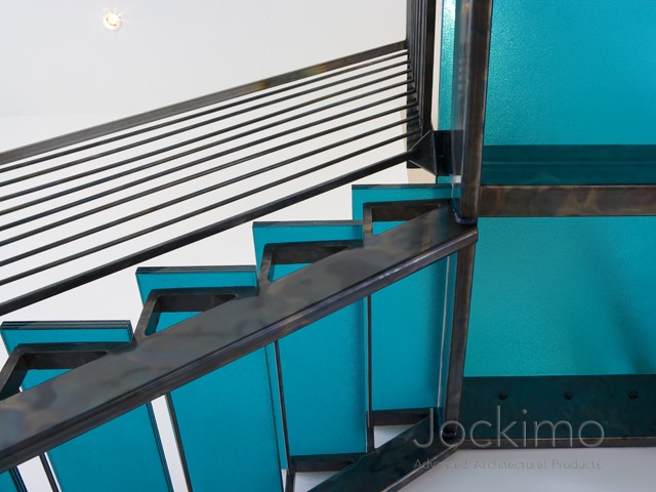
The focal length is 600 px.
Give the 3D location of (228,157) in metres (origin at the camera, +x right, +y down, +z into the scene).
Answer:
(-0.68, -0.61, 4.14)

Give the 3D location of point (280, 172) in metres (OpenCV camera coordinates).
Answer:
(-0.33, -0.51, 4.21)

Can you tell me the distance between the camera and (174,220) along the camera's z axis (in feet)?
4.95

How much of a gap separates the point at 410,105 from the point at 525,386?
100 centimetres

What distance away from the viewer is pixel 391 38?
4.86 m

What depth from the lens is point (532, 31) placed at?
3.86 ft

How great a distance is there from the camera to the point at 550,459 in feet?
4.30

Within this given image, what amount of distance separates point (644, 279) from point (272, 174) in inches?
120

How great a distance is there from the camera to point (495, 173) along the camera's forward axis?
3.43ft

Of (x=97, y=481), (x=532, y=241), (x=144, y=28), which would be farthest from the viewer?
(x=144, y=28)

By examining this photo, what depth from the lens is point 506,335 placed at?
149 cm

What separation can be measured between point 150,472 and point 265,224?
0.53 m

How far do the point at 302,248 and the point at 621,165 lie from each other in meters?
0.59

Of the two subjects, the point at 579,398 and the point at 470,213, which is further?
the point at 579,398

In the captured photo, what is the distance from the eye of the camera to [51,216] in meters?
3.69

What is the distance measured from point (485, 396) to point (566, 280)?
336 mm

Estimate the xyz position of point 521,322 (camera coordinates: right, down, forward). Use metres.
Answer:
(0.47, 0.19, 1.48)

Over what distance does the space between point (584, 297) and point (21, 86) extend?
4.98m

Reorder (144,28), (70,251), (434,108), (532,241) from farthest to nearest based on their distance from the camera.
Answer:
1. (144,28)
2. (70,251)
3. (434,108)
4. (532,241)

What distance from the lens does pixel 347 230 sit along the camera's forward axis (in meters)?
1.04

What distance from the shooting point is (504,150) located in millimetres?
1217

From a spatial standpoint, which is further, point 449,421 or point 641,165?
point 449,421

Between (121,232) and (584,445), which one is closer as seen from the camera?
(584,445)
